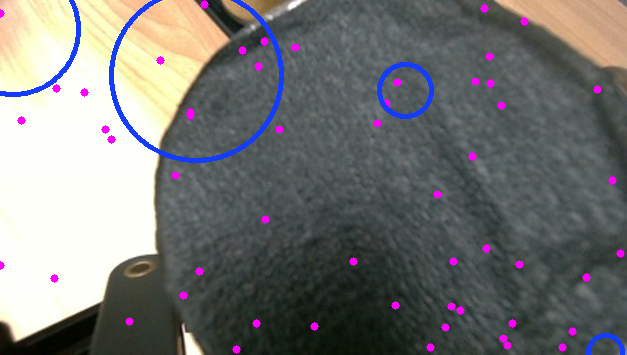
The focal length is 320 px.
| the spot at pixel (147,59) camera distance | 26.5 centimeters |
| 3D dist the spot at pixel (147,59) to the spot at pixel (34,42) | 9.1 centimeters |
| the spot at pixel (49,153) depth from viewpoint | 23.4 centimeters |
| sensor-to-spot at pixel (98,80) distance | 25.6 centimeters |
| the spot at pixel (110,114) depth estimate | 24.8 centimeters |
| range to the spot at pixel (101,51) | 26.4 centimeters |
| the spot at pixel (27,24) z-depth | 26.5 centimeters |
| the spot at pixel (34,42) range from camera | 26.1 centimeters |
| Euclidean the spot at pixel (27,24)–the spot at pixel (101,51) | 6.5 centimeters |
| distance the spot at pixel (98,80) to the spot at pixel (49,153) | 6.7 centimeters |
